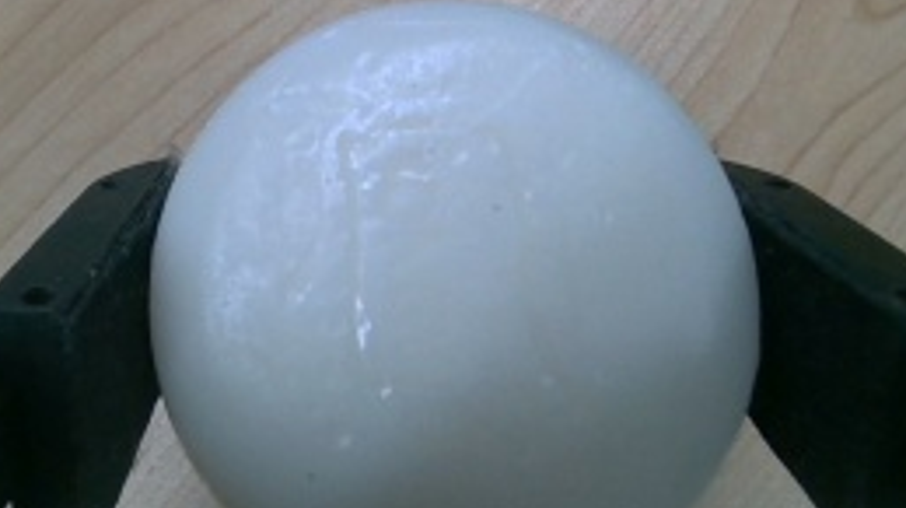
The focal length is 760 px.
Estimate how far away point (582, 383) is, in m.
0.070
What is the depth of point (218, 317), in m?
0.073
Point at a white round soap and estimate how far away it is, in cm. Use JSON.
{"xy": [459, 324], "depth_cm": 7.0}
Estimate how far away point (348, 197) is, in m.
0.074
